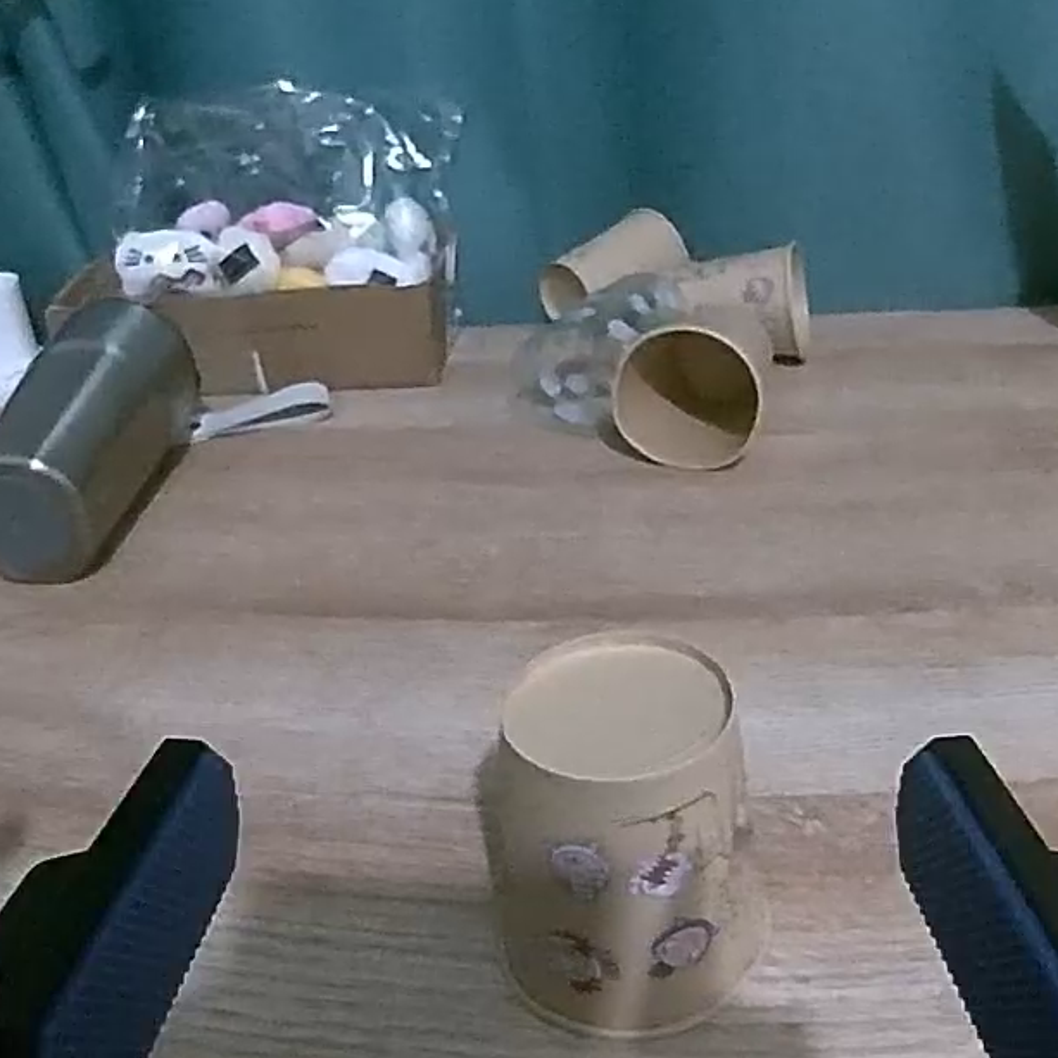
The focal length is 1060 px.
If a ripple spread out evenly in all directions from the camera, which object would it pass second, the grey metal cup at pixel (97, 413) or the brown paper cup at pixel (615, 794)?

The grey metal cup

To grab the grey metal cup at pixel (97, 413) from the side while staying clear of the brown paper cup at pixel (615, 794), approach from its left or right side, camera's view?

Left

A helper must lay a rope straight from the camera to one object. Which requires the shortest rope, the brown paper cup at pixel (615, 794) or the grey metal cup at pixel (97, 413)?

The brown paper cup

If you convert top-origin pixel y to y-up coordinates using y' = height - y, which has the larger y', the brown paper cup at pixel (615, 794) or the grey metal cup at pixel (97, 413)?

The grey metal cup

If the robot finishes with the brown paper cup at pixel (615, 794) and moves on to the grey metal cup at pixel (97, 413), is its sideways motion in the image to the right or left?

Left

